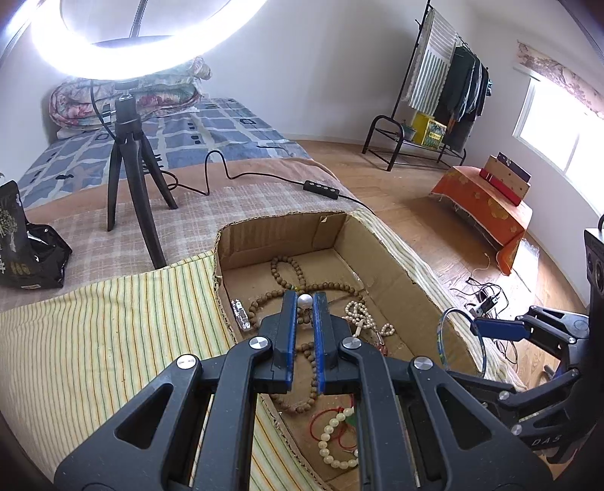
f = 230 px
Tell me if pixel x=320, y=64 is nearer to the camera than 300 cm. Yep.
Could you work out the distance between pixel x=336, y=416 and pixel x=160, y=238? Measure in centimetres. roughly 29.0 cm
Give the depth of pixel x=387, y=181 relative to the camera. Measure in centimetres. Depth: 147.1 cm.
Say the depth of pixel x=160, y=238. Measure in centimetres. Roughly 27.0 cm.
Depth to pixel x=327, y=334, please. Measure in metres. I'd say 0.084 m.
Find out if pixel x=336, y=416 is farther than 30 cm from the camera Nope.
